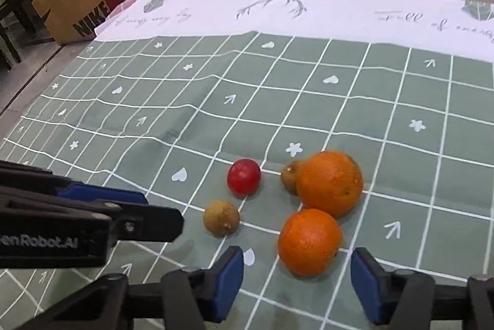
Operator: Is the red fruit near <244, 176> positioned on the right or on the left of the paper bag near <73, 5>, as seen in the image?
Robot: Right.
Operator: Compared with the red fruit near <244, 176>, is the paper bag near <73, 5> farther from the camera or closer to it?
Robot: Farther.
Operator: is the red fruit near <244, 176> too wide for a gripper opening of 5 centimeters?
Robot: No.
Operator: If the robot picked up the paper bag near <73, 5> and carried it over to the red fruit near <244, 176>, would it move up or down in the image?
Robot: Down.
